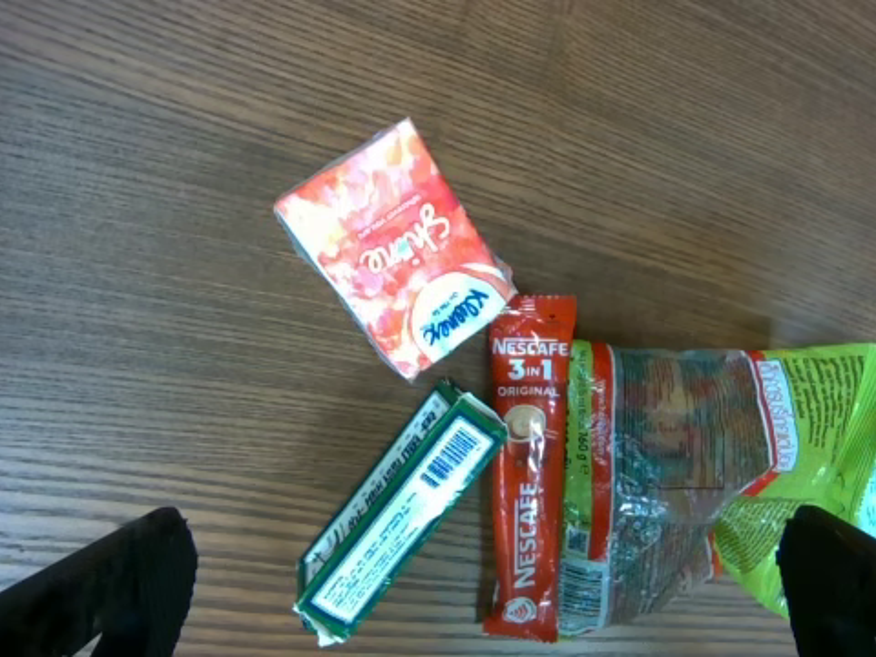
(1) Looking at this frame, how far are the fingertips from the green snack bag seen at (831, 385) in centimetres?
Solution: The green snack bag seen at (831, 385) is 22.3 cm away.
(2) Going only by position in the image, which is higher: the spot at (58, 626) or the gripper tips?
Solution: In the image, the gripper tips appear higher than the spot at (58, 626).
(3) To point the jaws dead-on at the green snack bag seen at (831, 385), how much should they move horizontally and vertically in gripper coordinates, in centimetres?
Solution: To center the green snack bag seen at (831, 385) on the tool axis, the gripper moves 15.1 cm to the right and 6.4 cm down.
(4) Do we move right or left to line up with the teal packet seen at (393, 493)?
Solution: I'm going with left.
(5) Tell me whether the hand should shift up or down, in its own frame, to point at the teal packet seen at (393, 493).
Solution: For pointing at the teal packet seen at (393, 493), the required vertical shift in gripper coordinates is down.
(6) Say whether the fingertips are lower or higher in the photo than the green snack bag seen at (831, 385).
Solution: In the photo, the fingertips appear lower than the green snack bag seen at (831, 385).
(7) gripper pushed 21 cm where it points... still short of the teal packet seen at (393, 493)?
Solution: No
